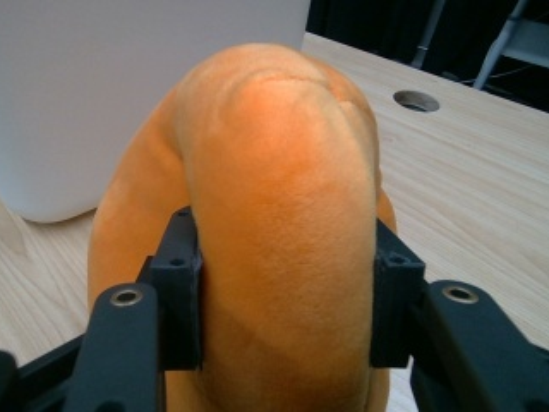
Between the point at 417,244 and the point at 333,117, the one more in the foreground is the point at 333,117.
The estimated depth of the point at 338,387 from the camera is 0.07 m.
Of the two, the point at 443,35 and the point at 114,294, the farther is the point at 443,35.
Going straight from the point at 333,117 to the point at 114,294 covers 0.05 m.
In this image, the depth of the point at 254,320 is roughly 0.07 m.
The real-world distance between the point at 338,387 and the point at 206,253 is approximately 0.04 m.
